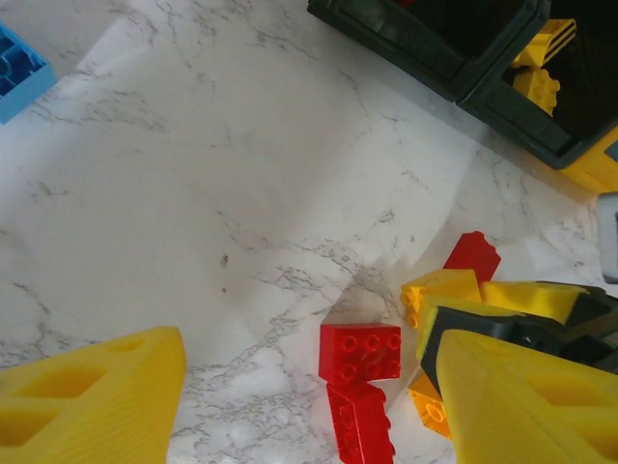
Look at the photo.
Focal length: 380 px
tcp to the blue brick at pixel [19, 72] along the approach axis, how far
Answer in centimeters. Digits only.
10.8
Tell me the sideways offset of the blue brick at pixel [19, 72] relative to the end effector. Answer in centimeters.
left 13.0
In camera terms, does the TCP go up or down to point at the blue brick at pixel [19, 72]?
up
